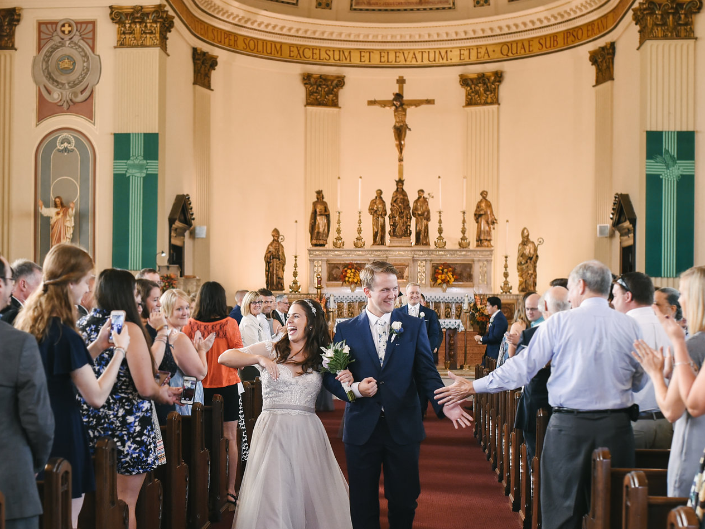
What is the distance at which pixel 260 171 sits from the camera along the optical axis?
20.1 m

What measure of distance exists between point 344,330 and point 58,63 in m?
12.6

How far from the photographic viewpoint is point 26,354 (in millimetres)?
3291

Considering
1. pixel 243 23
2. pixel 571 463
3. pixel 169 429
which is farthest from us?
pixel 243 23

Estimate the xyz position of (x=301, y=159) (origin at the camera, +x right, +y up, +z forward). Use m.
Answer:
(-1.14, 2.31, 20.58)

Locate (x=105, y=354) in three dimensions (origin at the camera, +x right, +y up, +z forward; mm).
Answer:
(-1263, -460, 4668)

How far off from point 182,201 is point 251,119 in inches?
144

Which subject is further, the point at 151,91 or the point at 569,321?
the point at 151,91

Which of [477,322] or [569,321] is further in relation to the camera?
[477,322]

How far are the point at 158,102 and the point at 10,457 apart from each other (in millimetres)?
13222

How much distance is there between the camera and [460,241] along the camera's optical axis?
791 inches

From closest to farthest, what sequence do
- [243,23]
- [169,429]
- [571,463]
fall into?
[571,463], [169,429], [243,23]

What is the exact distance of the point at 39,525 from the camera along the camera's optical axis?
3.85 metres

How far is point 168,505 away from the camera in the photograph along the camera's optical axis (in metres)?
5.75

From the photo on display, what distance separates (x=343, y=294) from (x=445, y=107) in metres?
5.20

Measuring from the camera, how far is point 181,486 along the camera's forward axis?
5.90 meters

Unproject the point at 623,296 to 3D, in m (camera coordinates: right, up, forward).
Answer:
(1.63, -0.19, 5.66)

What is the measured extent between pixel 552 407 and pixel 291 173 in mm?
15925

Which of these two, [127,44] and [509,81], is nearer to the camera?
[127,44]

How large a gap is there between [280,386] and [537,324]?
2825 mm

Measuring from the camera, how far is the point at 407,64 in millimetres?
20581

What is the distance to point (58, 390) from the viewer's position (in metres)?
3.87

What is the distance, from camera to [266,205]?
2019 centimetres
